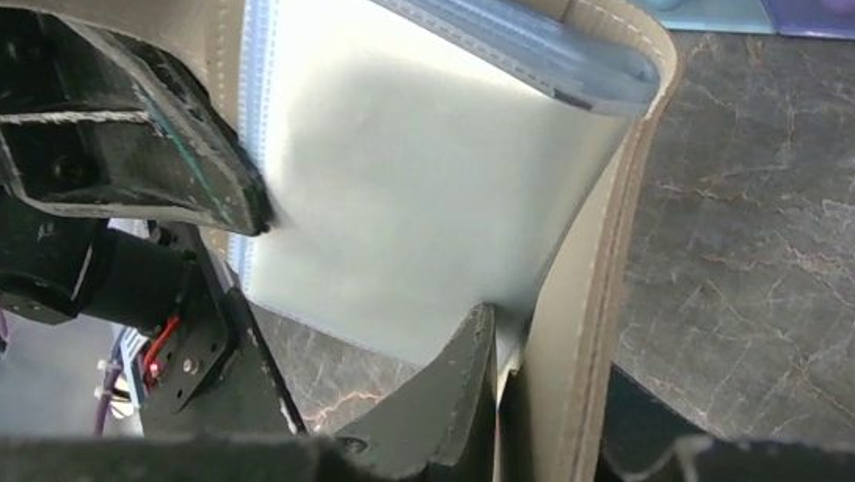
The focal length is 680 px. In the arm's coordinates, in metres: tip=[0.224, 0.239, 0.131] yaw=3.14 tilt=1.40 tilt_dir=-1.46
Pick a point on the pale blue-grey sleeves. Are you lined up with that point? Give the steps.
Pale blue-grey sleeves: at (402, 175)
Where the gripper would land, going straight down: (522, 315)
Offset right in the picture ≈ 0.003 m
Offset up in the picture ≈ 0.013 m
Picture right, in the arm's axes = (cos(yaw), sin(yaw)) = (cos(3.14), sin(3.14)) = (-1.000, 0.002)
Picture up, in the arm's axes = (-sin(yaw), cos(yaw)) = (-0.002, -1.000)
Move = offset right · picture right + offset up · picture up = 0.003 · (-1.000, 0.002) + 0.013 · (-0.002, -1.000) = (-0.003, -0.013) m
Goal = tip + move = (0.224, 0.239) + (-0.003, -0.013) = (0.221, 0.226) m
Distance to move = √((-0.003)² + (-0.013)²) = 0.013 m
Lined up (within 0.02 m)? 0.013 < 0.02, so yes
